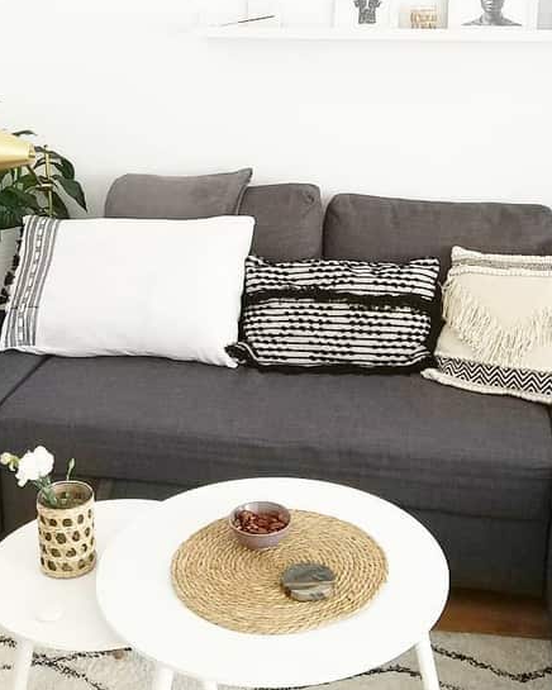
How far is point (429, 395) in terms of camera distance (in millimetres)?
2454

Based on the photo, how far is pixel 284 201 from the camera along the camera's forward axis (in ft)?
9.29

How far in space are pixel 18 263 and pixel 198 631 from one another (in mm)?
1466

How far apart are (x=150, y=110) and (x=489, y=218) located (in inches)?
44.4

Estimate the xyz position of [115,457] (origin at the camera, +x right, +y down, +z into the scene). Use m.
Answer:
(-0.39, 0.27, 2.42)

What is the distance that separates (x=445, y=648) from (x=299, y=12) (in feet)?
6.00

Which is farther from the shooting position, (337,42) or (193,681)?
(337,42)

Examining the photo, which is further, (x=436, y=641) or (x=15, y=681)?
(x=436, y=641)

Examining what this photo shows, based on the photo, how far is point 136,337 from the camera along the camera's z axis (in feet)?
8.61

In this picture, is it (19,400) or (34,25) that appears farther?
(34,25)

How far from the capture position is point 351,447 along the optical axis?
228 centimetres

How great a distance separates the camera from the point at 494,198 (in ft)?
9.70

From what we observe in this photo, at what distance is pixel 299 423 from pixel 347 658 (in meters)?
0.87

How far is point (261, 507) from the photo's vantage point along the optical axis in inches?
71.4

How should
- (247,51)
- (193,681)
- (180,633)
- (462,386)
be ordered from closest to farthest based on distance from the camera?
(180,633) < (193,681) < (462,386) < (247,51)

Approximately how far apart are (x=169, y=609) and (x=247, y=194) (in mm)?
1512

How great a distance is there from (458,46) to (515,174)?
42 cm

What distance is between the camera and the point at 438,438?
2263 mm

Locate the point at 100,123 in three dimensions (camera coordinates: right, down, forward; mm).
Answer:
(-564, -714, 3142)

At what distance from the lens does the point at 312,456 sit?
2.31 m

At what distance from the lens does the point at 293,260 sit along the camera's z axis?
2.78m

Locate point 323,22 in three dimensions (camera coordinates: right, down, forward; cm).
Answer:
(14, -97, 289)

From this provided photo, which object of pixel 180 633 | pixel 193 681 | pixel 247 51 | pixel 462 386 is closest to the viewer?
pixel 180 633
